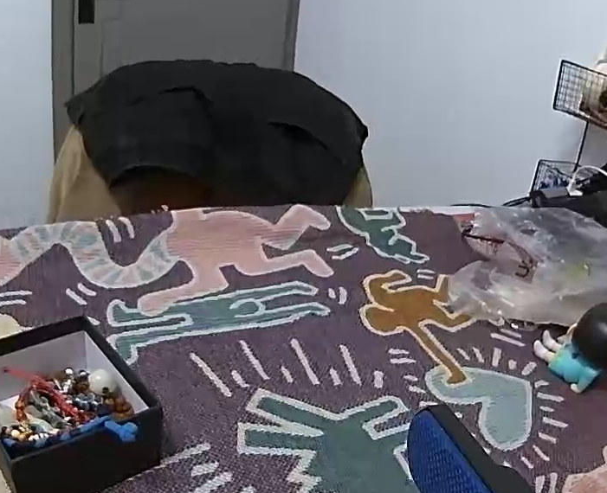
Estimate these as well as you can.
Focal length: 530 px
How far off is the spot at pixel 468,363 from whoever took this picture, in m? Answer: 0.502 meters.
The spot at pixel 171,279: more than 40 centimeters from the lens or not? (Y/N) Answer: Y
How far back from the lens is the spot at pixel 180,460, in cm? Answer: I'd say 34.3 centimeters.
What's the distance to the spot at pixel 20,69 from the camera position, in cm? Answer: About 146.7 centimeters.
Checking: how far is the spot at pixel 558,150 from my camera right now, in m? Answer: 1.056 meters from the camera.
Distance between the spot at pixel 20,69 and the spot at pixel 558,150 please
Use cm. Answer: My estimate is 154.9 centimeters.
